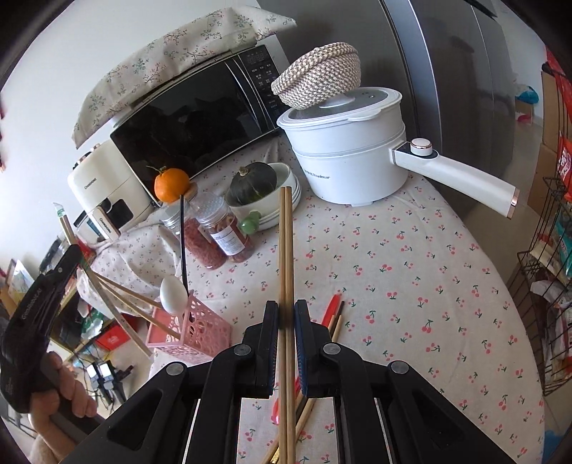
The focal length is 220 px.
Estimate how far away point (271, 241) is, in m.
0.415
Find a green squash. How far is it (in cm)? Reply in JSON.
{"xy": [255, 181], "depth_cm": 39.8}
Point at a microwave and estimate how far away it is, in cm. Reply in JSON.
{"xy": [221, 105], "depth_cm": 42.9}
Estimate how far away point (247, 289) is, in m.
0.361
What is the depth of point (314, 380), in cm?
6.6
